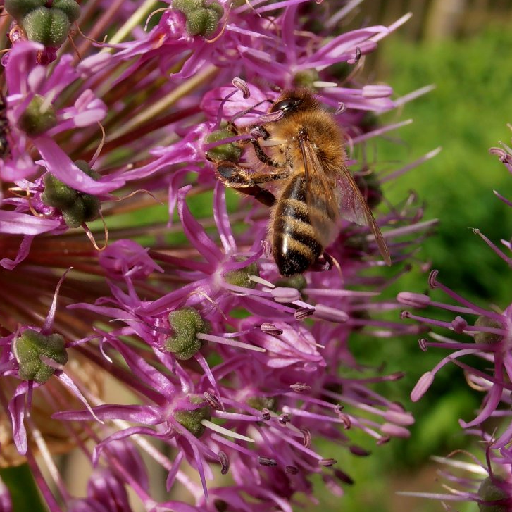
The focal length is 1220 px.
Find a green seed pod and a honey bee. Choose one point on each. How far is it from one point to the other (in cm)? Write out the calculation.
Green seed pod: at (72, 198), depth ~ 8.1 cm
Honey bee: at (301, 182), depth ~ 9.1 cm
Offset across the image ~ 1.6 cm
Depth offset = 9.1 - 8.1 = 1.0 cm
Total distance = sqrt(offset across the image**2 + depth offset**2) = sqrt(1.6**2 + 1.0**2) = 1.9 cm
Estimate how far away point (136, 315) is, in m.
0.09
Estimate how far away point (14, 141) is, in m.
0.08
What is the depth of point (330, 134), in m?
0.10
